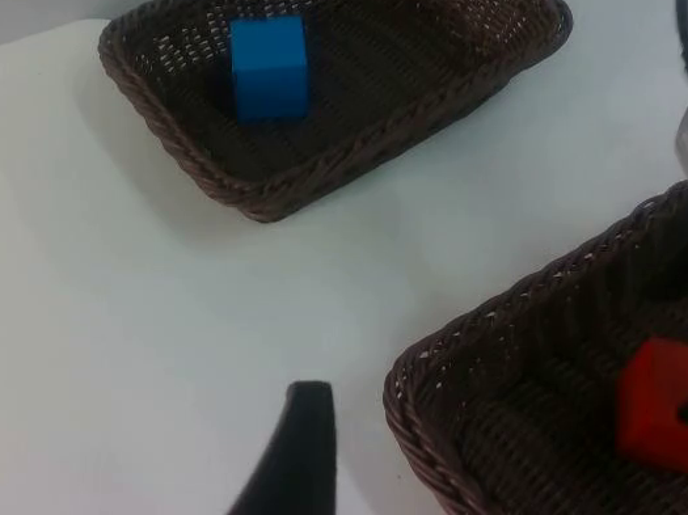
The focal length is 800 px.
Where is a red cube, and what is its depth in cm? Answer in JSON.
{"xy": [659, 383], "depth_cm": 40.9}
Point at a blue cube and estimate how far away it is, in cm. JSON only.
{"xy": [269, 49], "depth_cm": 53.8}
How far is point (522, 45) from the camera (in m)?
0.551
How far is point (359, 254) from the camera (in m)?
0.527
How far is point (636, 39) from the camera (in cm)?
64.2
